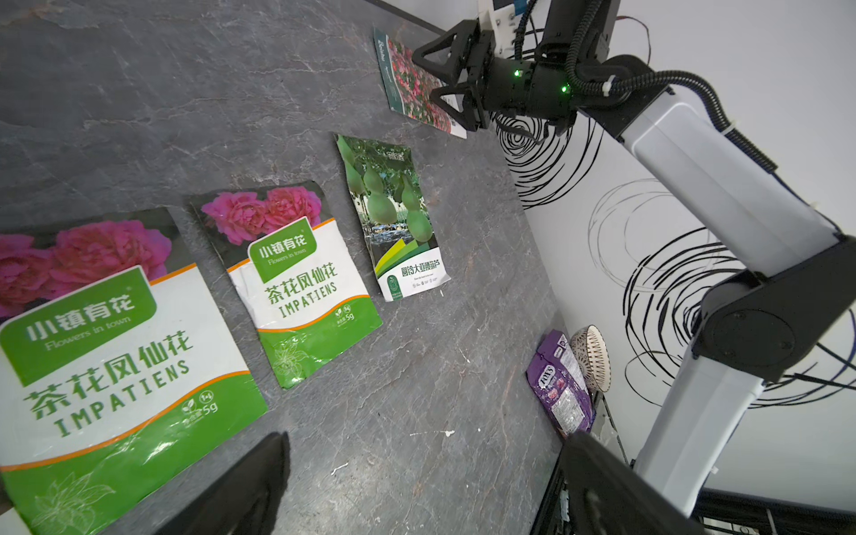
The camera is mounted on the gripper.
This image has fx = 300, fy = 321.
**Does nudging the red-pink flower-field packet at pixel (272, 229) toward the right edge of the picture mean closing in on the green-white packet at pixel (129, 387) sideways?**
no

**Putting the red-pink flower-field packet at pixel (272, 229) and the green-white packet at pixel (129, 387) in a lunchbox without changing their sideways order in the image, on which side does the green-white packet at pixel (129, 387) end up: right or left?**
left

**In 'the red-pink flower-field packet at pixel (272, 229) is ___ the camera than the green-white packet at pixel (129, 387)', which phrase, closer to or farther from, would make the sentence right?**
farther from

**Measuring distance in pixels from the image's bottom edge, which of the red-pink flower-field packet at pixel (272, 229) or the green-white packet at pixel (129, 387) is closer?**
the green-white packet

